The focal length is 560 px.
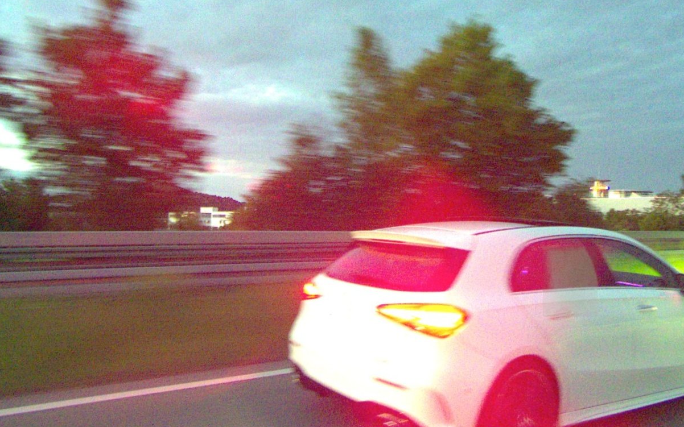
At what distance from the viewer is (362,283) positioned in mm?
2858

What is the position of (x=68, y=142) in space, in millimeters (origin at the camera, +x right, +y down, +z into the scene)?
(-9097, -2263, 17993)

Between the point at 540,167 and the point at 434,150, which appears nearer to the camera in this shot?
the point at 434,150

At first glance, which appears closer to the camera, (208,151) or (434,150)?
(208,151)

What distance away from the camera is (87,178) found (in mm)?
18657

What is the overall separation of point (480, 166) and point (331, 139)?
9.37 meters

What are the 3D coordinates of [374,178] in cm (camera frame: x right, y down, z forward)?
(146, -152, 2586)

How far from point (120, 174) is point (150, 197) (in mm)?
1425

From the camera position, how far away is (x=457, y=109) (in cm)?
2707

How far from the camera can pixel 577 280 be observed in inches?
154

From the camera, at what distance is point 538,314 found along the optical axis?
3.51 meters

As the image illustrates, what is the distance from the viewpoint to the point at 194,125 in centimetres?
2117

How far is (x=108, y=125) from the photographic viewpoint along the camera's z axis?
731 inches

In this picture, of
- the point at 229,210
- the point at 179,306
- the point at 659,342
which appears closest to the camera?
the point at 659,342

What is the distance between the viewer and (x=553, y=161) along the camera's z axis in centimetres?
3025

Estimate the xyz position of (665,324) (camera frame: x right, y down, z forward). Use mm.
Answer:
(2321, 770, 4222)

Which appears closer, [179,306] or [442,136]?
[179,306]

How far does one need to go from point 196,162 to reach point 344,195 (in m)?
7.03

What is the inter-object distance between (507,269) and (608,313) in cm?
92

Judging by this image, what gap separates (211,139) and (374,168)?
26.8ft

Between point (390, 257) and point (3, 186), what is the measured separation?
61.9 ft

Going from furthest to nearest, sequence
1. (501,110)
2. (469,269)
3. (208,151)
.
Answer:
(501,110)
(208,151)
(469,269)

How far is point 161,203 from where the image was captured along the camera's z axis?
2015cm
